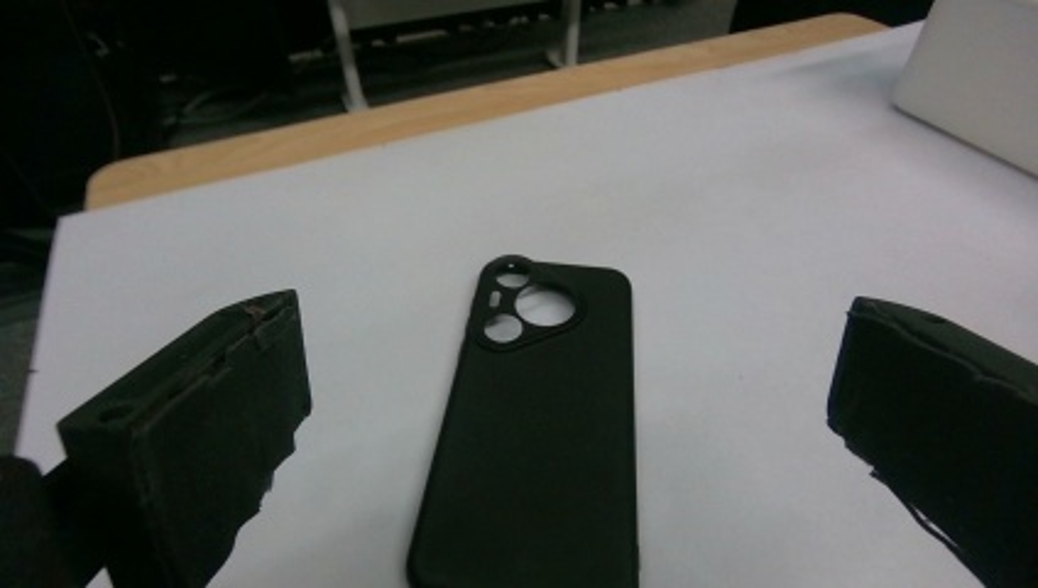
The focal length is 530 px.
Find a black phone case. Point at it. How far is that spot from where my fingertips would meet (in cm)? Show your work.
Where the fingertips would meet: at (564, 330), depth ≈ 11.4 cm
Black phone case: at (527, 515), depth ≈ 18.6 cm
Ahead = object depth - fingertip depth = 18.6 - 11.4 = 7.2 cm
Right of the fingertips ≈ -0.7 cm
Down from the fingertips ≈ 7.0 cm
Distance = √(ahead² + right² + down²) = √(7.2² + (-0.7)² + 7.0²) = 10.1 cm
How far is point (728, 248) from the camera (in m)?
0.30
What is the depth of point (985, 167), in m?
0.36
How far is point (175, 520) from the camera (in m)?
0.06
